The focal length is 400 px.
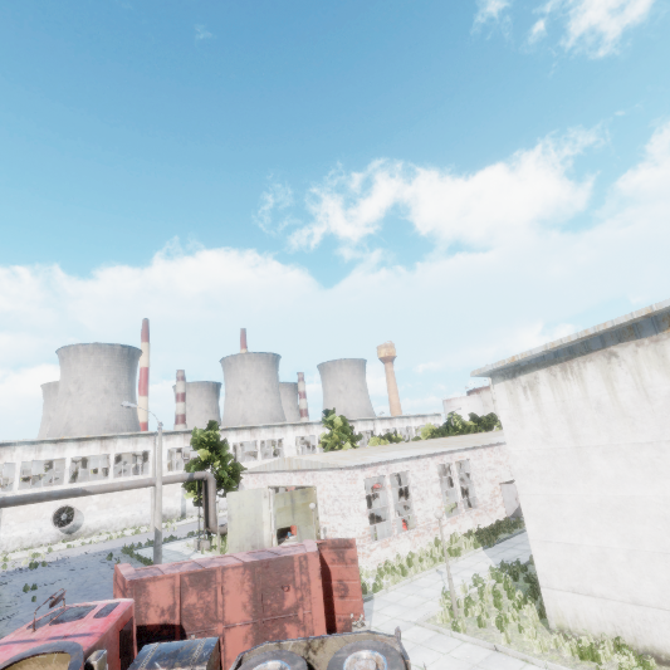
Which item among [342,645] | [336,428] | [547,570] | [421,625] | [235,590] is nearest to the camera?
[342,645]

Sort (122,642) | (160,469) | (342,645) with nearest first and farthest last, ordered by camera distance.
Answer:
(342,645), (122,642), (160,469)

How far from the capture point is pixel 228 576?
39.7 feet

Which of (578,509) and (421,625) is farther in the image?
(421,625)

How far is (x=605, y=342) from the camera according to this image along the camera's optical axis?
12047 millimetres

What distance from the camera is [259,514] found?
90.6ft

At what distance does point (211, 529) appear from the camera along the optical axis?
30.4 meters

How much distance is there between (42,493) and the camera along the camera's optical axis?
24747 millimetres

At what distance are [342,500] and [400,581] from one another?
4.78 meters

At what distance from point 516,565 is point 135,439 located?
4146 cm

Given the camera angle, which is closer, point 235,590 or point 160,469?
point 235,590

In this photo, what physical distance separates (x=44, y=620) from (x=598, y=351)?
2560cm

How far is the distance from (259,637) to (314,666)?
5270mm

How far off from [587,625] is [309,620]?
26.0 feet

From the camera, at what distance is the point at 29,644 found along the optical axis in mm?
8214

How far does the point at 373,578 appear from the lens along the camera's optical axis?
769 inches

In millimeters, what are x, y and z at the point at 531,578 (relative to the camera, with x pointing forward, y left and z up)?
(17005, -7923, -9884)

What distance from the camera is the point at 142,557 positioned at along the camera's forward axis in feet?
95.6

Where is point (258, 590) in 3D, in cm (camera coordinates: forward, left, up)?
(1210, 227, -746)

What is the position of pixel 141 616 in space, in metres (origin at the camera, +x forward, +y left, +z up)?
(11.53, 5.44, -7.87)

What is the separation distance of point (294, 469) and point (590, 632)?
1676cm

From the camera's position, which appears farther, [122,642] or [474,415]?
[474,415]

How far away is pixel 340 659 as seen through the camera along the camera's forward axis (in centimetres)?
702
